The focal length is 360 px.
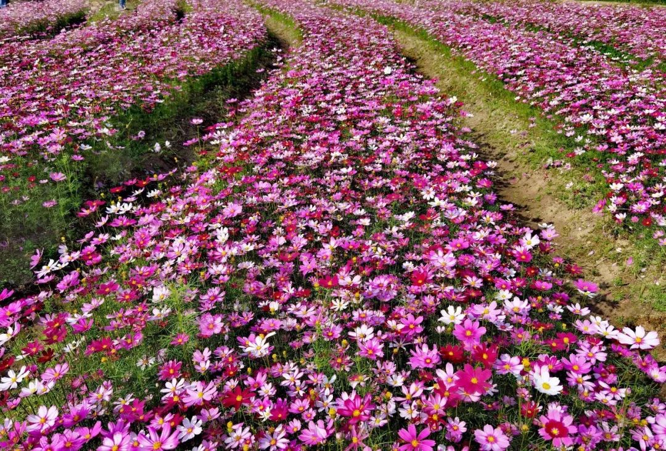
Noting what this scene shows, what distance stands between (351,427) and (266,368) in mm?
891

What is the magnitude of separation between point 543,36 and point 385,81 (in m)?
7.82

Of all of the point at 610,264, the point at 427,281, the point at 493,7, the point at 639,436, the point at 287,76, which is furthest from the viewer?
the point at 493,7

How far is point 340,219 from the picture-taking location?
4625mm

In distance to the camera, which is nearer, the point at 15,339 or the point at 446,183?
the point at 15,339

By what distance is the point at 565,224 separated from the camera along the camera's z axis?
525 centimetres

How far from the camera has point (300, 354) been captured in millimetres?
3061

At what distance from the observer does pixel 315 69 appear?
10.5 m

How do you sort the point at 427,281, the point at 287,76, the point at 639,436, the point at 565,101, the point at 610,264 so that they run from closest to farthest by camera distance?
the point at 639,436 → the point at 427,281 → the point at 610,264 → the point at 565,101 → the point at 287,76

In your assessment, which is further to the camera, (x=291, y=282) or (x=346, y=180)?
(x=346, y=180)

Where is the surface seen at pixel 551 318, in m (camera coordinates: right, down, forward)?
(2.00, 0.85, 3.27)

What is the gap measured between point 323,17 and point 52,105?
14809 mm

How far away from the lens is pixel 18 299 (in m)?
4.18

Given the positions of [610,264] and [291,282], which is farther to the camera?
[610,264]

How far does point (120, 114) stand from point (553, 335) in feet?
27.2

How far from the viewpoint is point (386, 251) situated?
13.1ft

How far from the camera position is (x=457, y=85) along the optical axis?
10406mm

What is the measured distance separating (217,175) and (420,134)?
12.5 ft

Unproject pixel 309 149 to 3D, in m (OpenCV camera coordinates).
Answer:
(-0.41, -1.34, 6.31)

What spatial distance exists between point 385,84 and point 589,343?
7965mm

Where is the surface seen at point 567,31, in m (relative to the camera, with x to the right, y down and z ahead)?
(9.30, -7.72, 14.23)

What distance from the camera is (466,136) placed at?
7926 millimetres

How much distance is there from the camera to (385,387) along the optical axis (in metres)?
2.63
